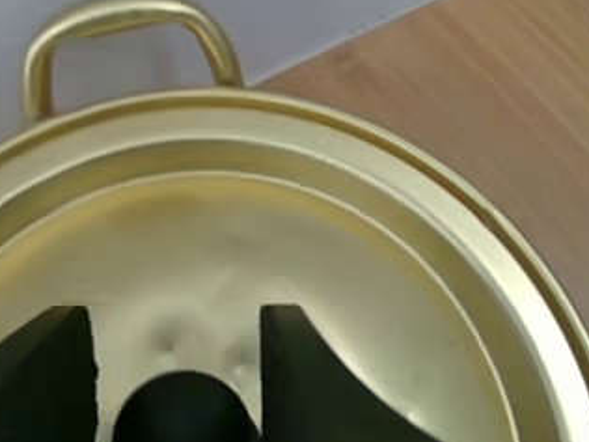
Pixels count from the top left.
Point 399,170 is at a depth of 6.8 inches.
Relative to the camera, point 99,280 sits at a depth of 6.4 inches.
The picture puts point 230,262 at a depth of 6.6 inches.
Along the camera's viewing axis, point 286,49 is 10.4 inches out.
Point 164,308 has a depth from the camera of 6.3 inches.
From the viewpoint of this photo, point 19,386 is 3.6 inches away.
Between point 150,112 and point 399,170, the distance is 2.4 inches.
